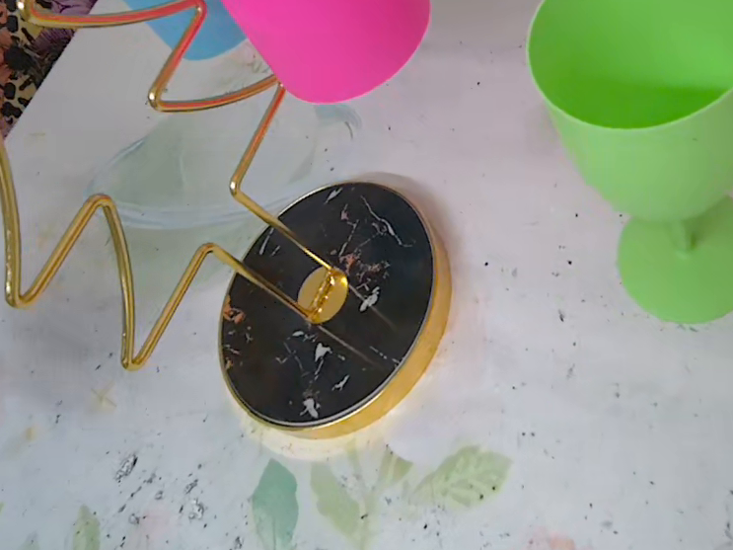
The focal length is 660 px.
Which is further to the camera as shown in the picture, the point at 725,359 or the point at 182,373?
the point at 182,373

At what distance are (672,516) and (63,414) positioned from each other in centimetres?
41.9

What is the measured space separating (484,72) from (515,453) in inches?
9.74

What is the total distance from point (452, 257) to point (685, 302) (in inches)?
5.57

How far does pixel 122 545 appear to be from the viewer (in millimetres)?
449

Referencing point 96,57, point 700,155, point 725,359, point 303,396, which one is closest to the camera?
point 700,155

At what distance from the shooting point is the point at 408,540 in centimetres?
35.7

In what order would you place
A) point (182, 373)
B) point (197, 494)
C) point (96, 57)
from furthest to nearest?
1. point (96, 57)
2. point (182, 373)
3. point (197, 494)

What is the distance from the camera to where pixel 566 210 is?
38.2 centimetres

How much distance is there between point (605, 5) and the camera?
0.793 feet

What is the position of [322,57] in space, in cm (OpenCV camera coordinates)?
(-1.7, -8.7, 28.3)

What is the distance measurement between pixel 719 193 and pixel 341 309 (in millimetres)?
237

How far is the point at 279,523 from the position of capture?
399 mm

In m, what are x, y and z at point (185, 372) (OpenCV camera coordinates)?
(-0.116, 0.059, 0.482)

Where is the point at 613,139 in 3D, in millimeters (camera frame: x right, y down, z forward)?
(80, -41, 202)

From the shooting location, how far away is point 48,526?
487 millimetres

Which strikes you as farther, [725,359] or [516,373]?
[516,373]

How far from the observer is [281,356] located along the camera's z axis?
1.374 ft

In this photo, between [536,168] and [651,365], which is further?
[536,168]

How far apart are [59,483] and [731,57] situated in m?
0.478

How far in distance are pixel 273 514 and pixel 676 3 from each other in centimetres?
32.7

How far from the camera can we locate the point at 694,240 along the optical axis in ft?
1.095

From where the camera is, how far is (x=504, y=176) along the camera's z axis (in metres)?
0.413
